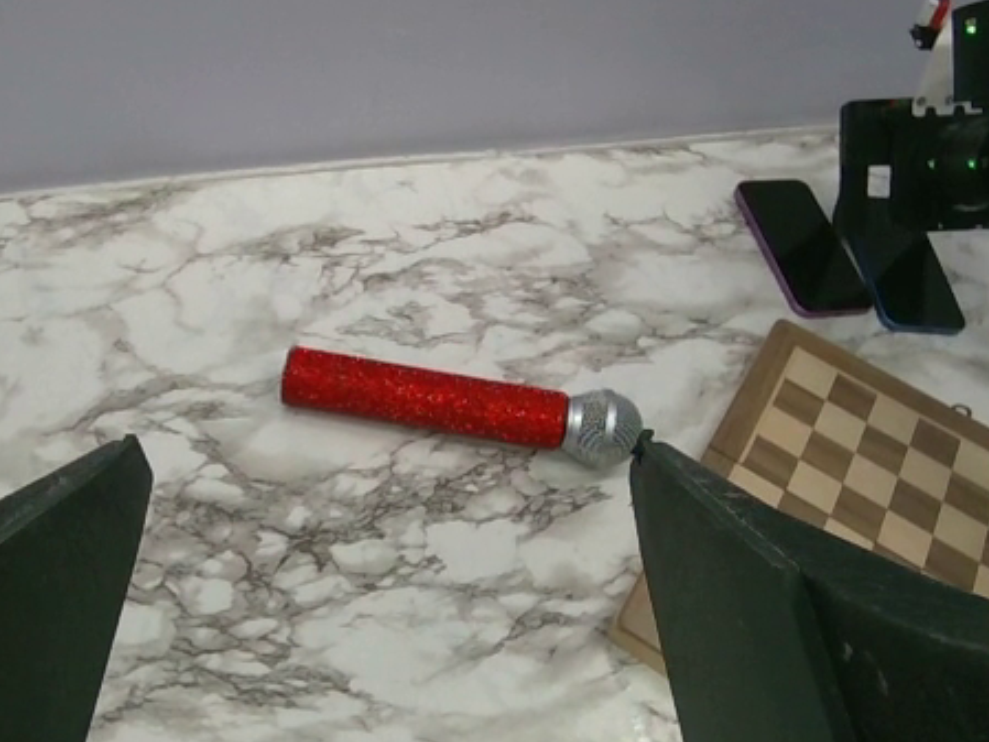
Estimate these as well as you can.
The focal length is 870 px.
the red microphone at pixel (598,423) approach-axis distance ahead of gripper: 23 cm.
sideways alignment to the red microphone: 12 cm right.
